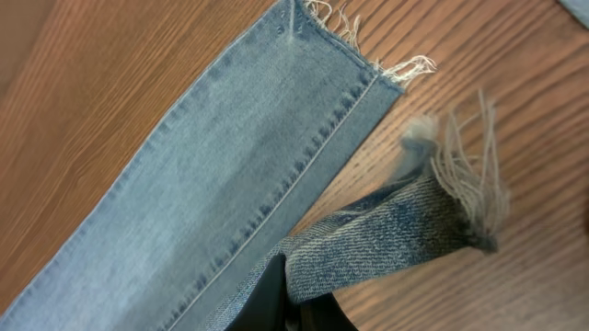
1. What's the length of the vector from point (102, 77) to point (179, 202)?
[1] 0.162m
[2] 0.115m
1
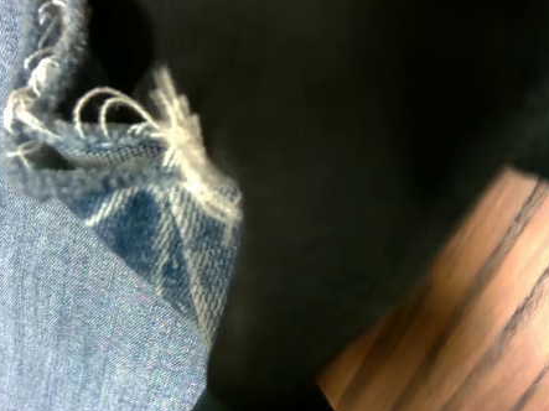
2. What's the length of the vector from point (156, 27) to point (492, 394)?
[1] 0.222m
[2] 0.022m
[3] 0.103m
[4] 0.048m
3
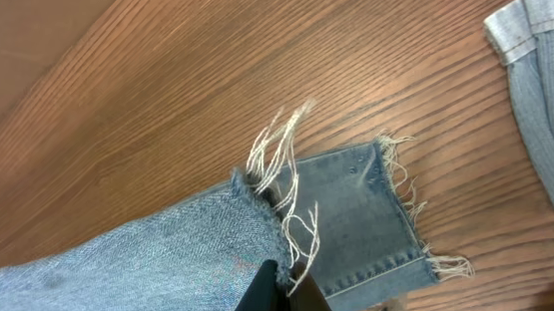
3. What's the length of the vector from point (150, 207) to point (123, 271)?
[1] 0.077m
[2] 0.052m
1
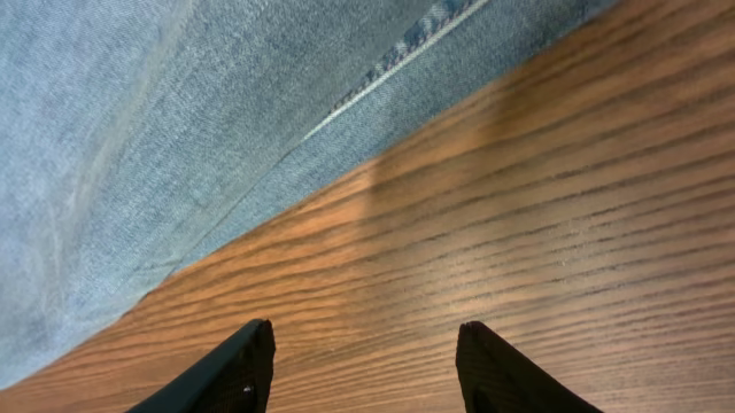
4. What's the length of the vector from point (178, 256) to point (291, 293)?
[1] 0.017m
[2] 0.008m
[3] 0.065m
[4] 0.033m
3
